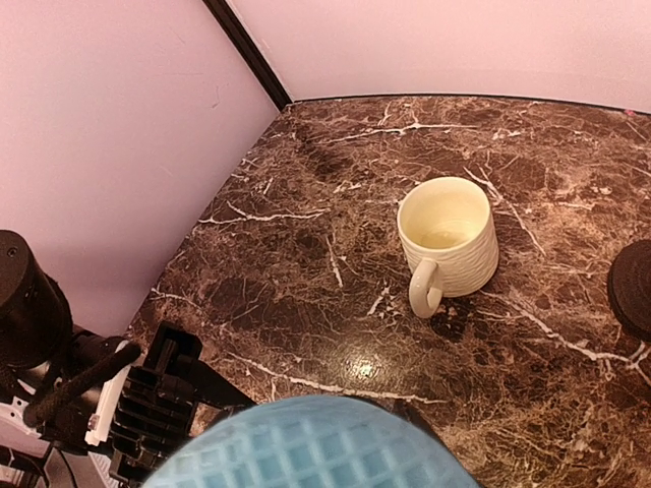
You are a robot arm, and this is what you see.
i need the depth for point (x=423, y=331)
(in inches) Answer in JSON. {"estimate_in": 13.4}
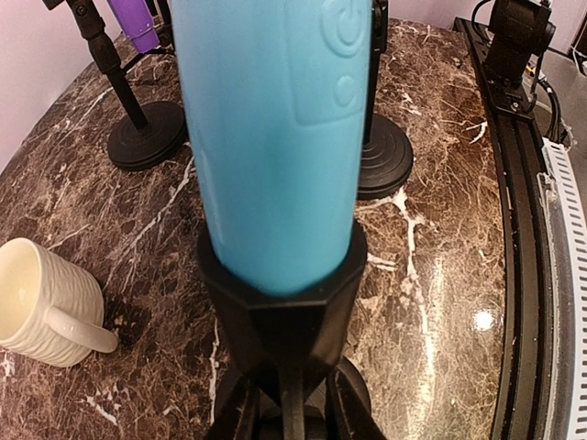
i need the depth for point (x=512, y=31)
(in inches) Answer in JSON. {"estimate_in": 10.9}
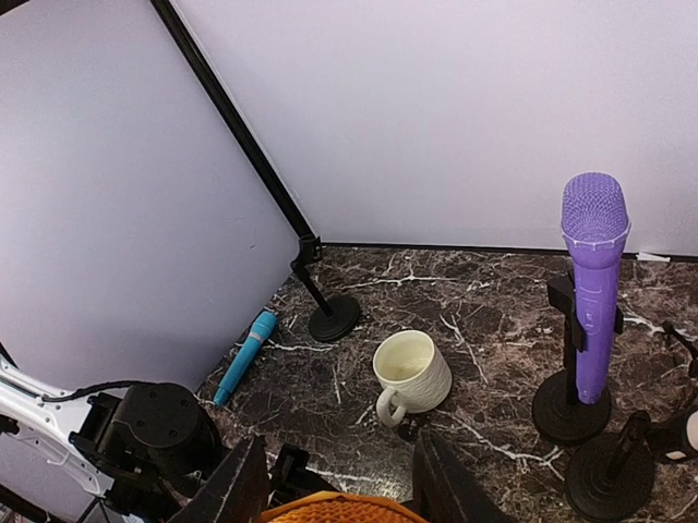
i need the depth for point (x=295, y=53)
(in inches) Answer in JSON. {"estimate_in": 25.5}
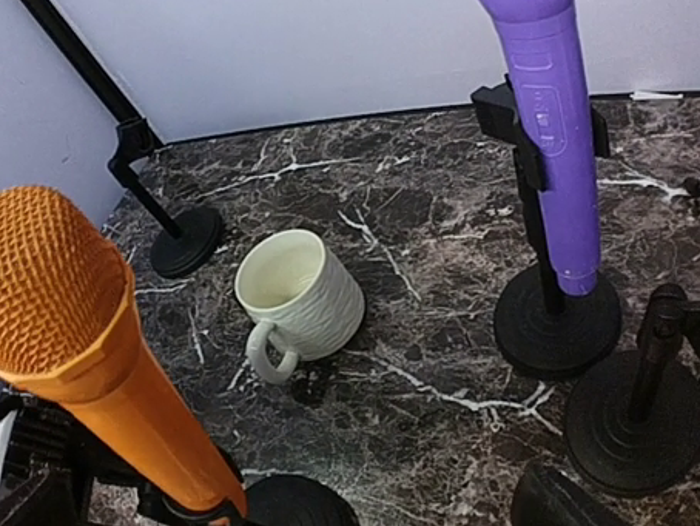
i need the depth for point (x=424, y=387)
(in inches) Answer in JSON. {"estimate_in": 17.1}
